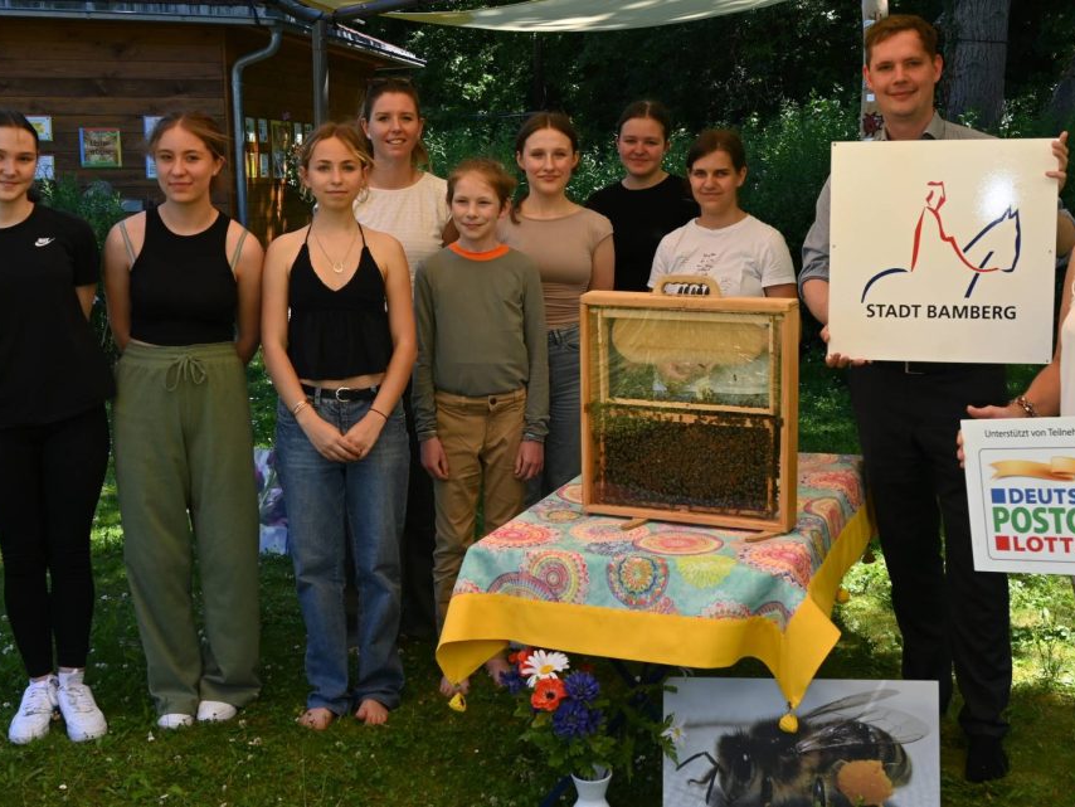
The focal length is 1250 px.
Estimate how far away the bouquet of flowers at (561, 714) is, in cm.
313.3
